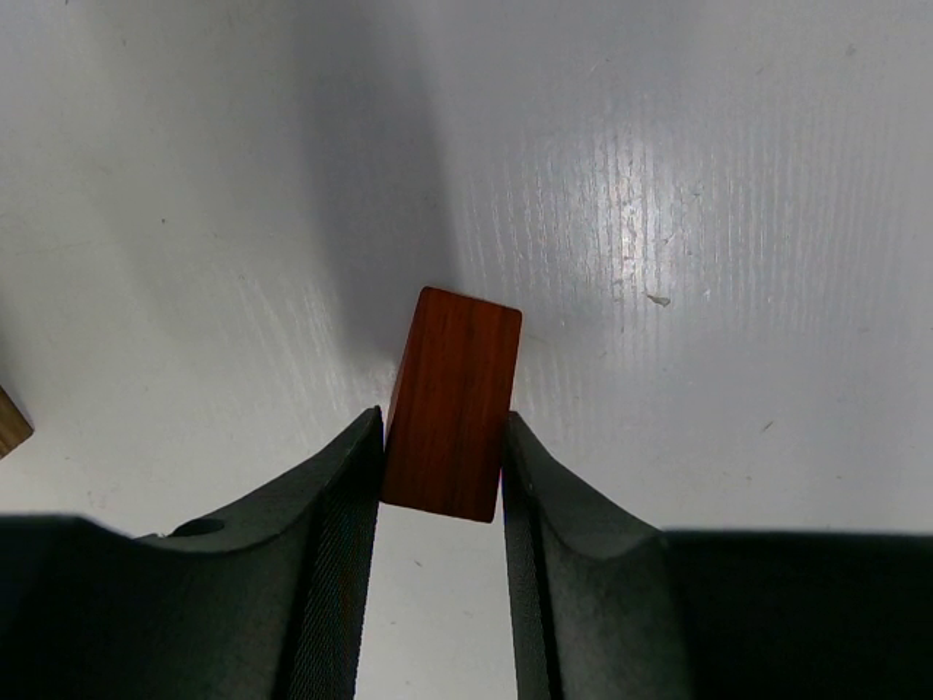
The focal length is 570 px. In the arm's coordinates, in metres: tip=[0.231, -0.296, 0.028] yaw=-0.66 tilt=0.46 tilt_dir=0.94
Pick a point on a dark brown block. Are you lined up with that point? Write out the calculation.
Dark brown block: at (448, 411)
Spot straight below the gripper: (441, 421)
Offset right in the image ≈ 0.002 m
Offset up in the image ≈ 0.003 m
Image right, in the arm's axes = (cos(yaw), sin(yaw)) = (cos(-0.66), sin(-0.66)) = (0.790, -0.613)
Image up, in the arm's axes = (-sin(yaw), cos(yaw)) = (0.613, 0.790)
Move = offset right * image right + offset up * image up = 0.002 * (0.790, -0.613) + 0.003 * (0.613, 0.790) = (0.003, 0.001) m
Goal = tip + move = (0.231, -0.296) + (0.003, 0.001) = (0.234, -0.295) m
Length of the move = sqrt(0.003^2 + 0.001^2) = 0.003 m
Lined up (within 0.02 m)? 0.003 < 0.02, so yes
